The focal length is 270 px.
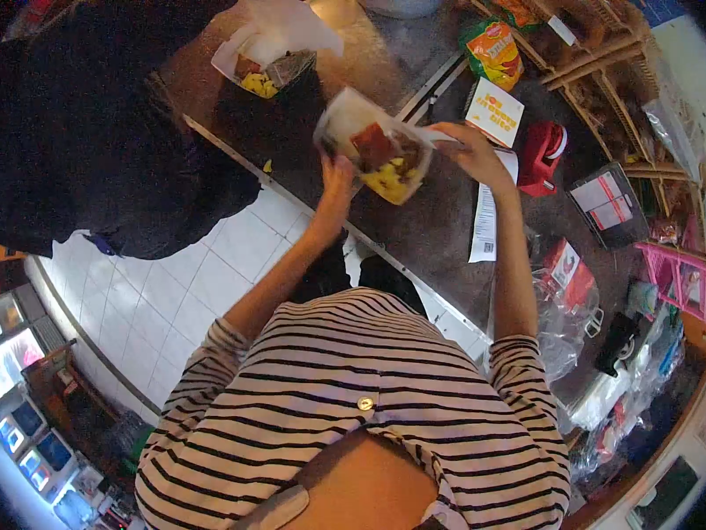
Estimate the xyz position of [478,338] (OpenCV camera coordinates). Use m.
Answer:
(0.279, 0.165, 0.546)

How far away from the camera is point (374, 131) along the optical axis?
41.9cm

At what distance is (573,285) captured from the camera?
46.2 centimetres

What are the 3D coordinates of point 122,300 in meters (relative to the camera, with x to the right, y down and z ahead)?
(-1.518, 0.238, 1.297)

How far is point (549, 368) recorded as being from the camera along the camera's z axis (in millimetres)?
462

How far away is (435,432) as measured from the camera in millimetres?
160

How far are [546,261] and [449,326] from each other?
25.4 centimetres

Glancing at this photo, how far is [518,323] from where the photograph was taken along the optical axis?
12.51 inches

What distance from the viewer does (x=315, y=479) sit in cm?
13.3

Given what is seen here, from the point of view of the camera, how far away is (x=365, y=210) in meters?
0.485

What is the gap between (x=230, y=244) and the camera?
1293 millimetres

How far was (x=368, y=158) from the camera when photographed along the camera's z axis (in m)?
0.428

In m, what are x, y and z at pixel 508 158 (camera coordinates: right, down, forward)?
(0.302, -0.207, 0.437)
